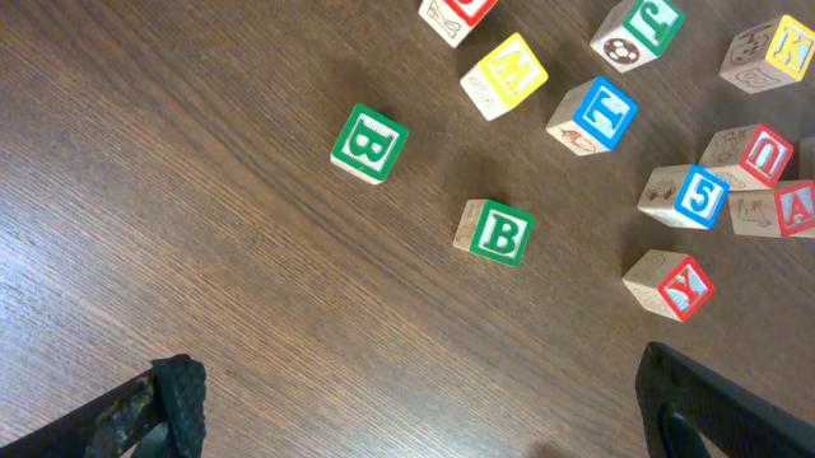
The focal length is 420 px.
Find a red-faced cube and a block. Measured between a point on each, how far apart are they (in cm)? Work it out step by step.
Red-faced cube: at (666, 280), depth ≈ 24.1 cm
Block: at (507, 75), depth ≈ 21.6 cm
Offset across the image ≈ 14.9 cm
Depth offset = 24.1 − 21.6 = 2.5 cm
Distance = √(offset across the image² + depth offset²) = √(14.9² + 2.5²) = 15.1 cm
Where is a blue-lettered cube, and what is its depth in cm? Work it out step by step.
Pixel: (683, 199)
Edges: (671, 225), (697, 167)
Size in the image = √((697 − 671)² + (225 − 167)²) = 64 px
Real size ≈ 3.7 cm
Depth = focal length × real size / size in the image = 420 × 3.7 / 64 = 24.3 cm
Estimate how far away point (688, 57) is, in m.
0.268
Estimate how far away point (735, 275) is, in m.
0.284
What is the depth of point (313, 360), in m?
0.237
